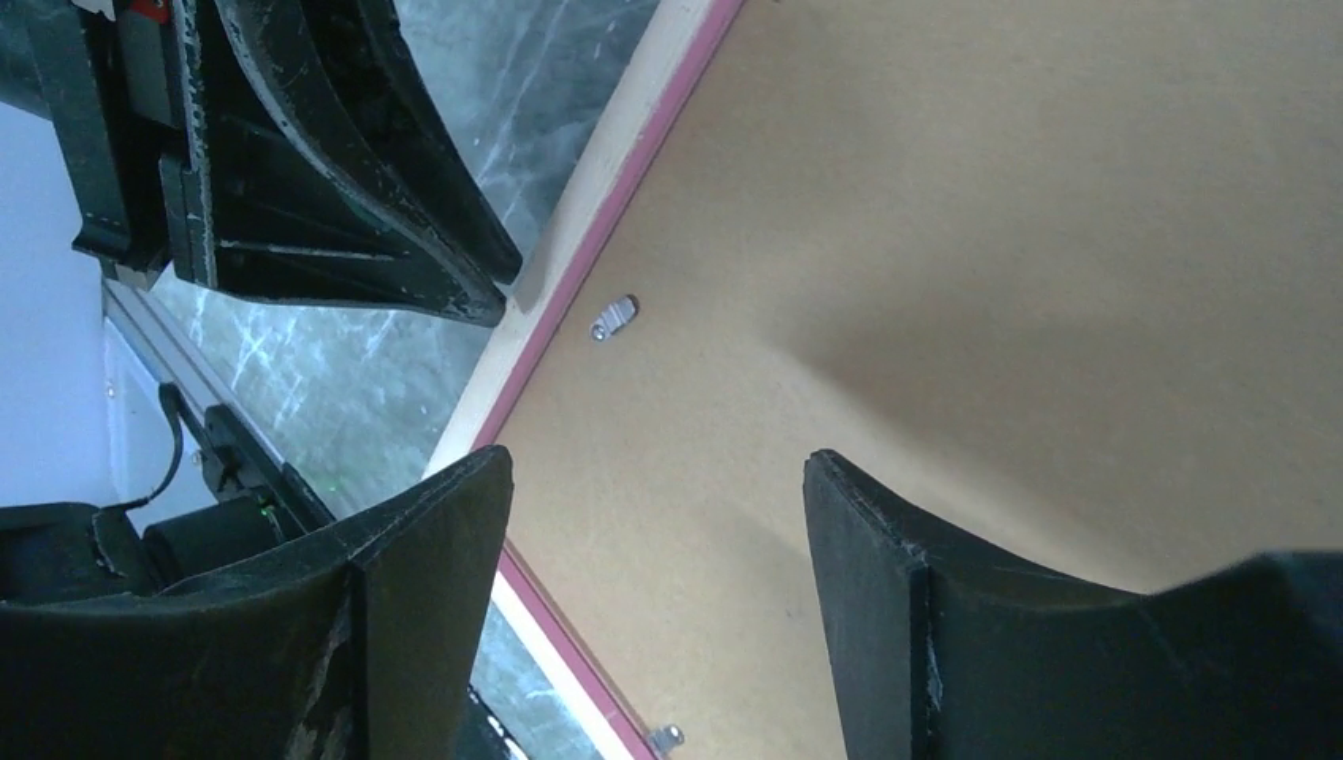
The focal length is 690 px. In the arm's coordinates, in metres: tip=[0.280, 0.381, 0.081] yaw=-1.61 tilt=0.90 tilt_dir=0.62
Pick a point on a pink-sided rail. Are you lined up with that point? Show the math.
Pink-sided rail: pixel (544, 613)
Where the gripper would land, going straight down: (794, 408)
Error right in the image ~ -0.104 m
Error up in the image ~ -0.098 m
Image right, in the arm's axes = (cos(yaw), sin(yaw)) = (cos(-1.61), sin(-1.61)) = (-0.039, -0.999)
Image up, in the arm's axes = (-sin(yaw), cos(yaw)) = (0.999, -0.039)
Move = error right * image right + error up * image up = -0.104 * (-0.039, -0.999) + (-0.098) * (0.999, -0.039) = (-0.094, 0.108) m
Goal = tip + move = (0.280, 0.381) + (-0.094, 0.108) = (0.186, 0.489) m
Distance to move = sqrt((-0.094)**2 + 0.108**2) = 0.143 m
Lined up (within 0.02 m)? 0.143 >= 0.02, so no
